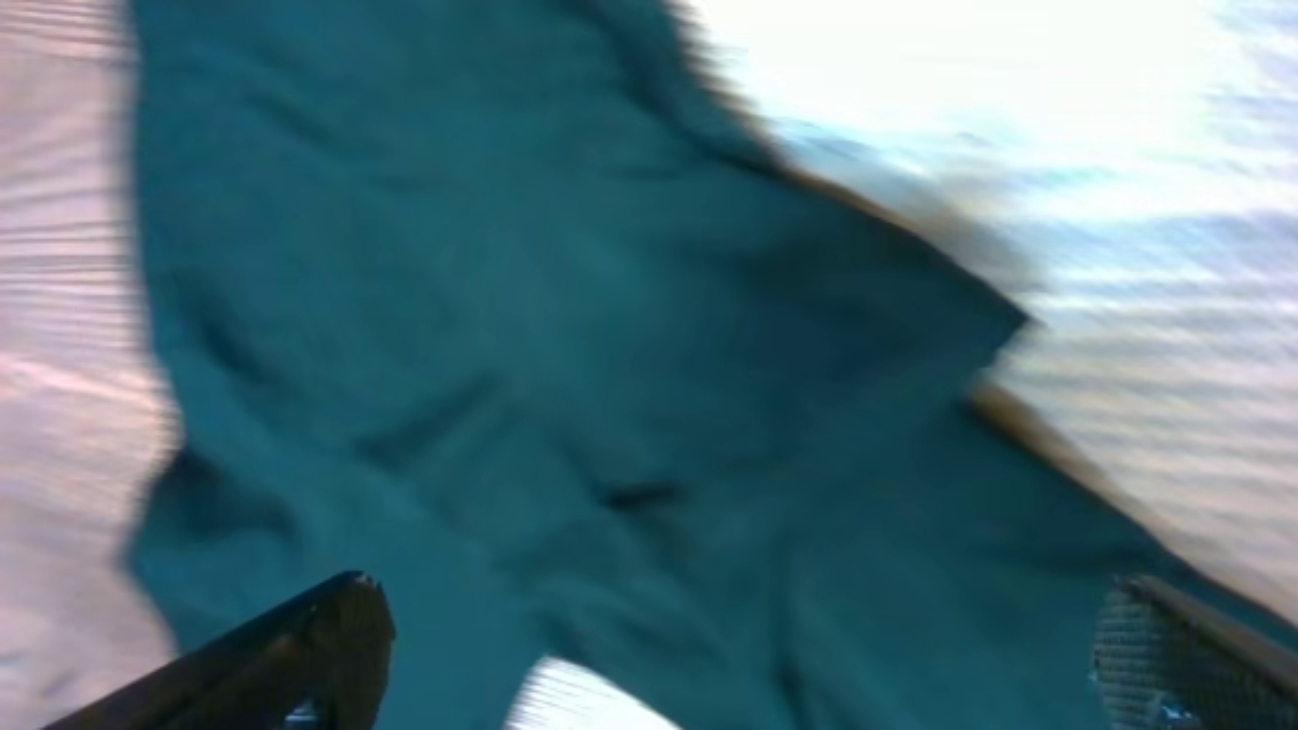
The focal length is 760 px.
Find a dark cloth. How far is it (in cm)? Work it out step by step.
Location: (574, 370)
Edge pixels: (659, 1), (659, 710)
Apparent span = 710 - 1 = 709 px
Actual span ≈ 24.1 cm
Depth = focal length · actual span / apparent span = 760 · 24.1 / 709 = 25.8 cm
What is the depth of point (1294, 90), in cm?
18.3
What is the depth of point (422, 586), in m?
0.293
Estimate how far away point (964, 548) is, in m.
0.233
